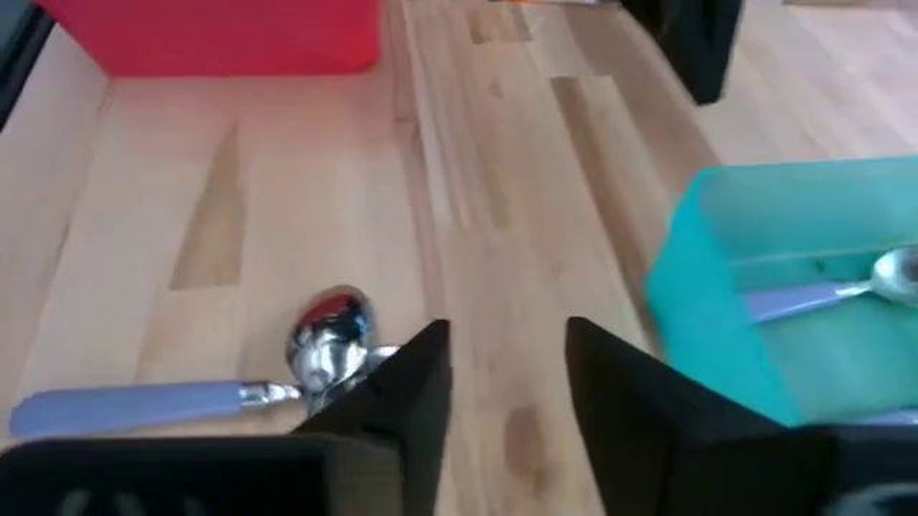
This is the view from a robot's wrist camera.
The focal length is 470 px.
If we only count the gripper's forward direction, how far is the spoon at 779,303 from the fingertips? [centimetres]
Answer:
10.2
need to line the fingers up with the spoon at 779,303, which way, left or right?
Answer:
right
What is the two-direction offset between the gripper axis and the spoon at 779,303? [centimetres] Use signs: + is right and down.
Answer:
[13.7, 4.0]
